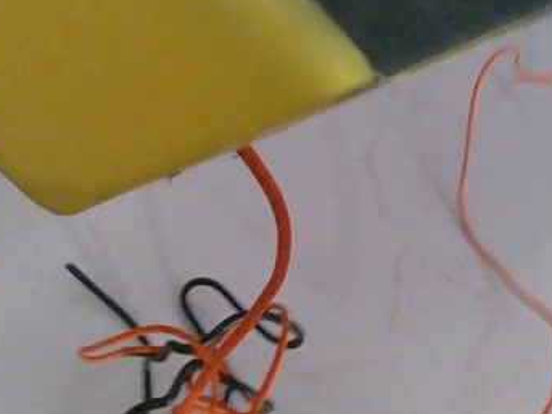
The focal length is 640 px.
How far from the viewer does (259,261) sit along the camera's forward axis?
9.43 inches

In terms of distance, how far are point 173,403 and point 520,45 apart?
279mm

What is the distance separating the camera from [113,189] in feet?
0.204

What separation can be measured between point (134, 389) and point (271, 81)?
0.173 m

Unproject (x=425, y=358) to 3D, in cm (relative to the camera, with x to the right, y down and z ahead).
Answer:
(5.5, 5.6, 22.9)

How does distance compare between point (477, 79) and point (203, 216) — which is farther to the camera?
point (477, 79)

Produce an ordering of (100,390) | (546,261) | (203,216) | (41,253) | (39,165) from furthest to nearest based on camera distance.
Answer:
(546,261), (203,216), (41,253), (100,390), (39,165)

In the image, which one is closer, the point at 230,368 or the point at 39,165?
the point at 39,165

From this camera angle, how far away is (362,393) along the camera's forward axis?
21.6cm

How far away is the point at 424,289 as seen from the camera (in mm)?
247

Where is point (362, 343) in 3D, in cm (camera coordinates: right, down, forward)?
(3.2, 5.0, 22.7)

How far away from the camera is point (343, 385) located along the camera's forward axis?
0.710 feet

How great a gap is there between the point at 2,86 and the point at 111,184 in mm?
14

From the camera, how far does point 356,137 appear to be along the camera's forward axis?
0.289m

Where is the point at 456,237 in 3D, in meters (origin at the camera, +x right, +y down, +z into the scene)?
(0.076, 0.013, 0.265)

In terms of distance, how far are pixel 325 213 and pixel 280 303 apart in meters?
0.047

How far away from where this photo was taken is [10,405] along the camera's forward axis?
19.1cm

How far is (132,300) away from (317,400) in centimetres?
7.2

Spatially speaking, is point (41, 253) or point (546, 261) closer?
point (41, 253)

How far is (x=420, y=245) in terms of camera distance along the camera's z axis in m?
0.259

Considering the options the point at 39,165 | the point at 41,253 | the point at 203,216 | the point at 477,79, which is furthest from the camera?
the point at 477,79

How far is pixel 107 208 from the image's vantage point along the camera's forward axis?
24.0cm

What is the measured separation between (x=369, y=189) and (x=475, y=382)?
9.1cm
